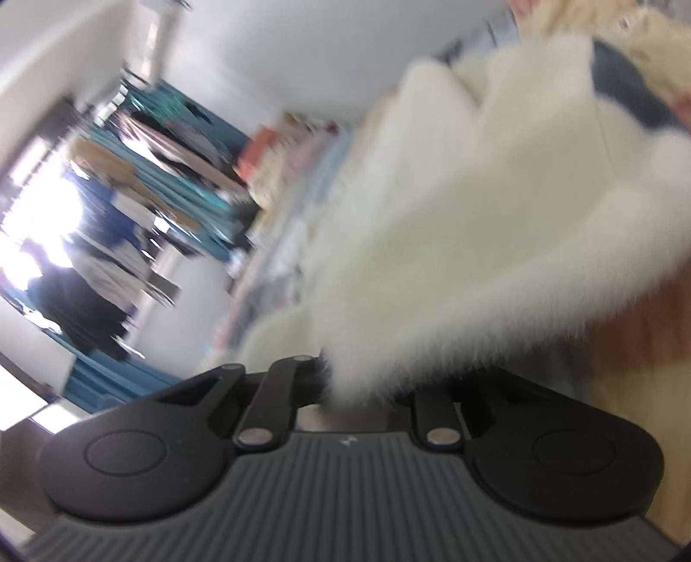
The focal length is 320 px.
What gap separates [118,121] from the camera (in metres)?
1.531

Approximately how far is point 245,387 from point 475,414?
63mm

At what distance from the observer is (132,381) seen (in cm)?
176.7

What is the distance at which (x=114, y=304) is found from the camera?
139.4cm

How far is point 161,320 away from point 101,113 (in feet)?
5.499

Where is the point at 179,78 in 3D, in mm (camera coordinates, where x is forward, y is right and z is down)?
(1924, -1362, -1500)

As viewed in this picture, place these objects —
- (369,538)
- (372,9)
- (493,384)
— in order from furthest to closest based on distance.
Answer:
(372,9), (493,384), (369,538)

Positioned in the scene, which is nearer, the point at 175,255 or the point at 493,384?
the point at 493,384

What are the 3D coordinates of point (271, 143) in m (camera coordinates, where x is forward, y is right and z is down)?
(2.062, -0.562, -0.868)

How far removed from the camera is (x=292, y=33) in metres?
1.457

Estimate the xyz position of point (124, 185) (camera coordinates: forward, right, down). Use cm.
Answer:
(138.5, -125.0, -45.2)

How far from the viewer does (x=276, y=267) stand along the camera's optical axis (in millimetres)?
762

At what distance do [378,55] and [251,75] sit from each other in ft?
2.951

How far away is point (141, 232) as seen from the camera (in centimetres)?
138.0

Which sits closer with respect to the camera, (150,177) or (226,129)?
(150,177)

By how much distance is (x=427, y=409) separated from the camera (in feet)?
0.218

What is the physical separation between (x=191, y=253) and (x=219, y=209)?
1.041ft

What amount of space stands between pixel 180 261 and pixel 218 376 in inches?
103.20

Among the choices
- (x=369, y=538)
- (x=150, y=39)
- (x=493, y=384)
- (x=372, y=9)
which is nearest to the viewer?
(x=369, y=538)

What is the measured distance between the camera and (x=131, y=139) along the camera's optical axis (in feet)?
5.135

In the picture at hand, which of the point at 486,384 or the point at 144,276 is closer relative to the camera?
the point at 486,384

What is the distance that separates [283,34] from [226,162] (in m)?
0.983

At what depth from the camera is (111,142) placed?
145.3 centimetres
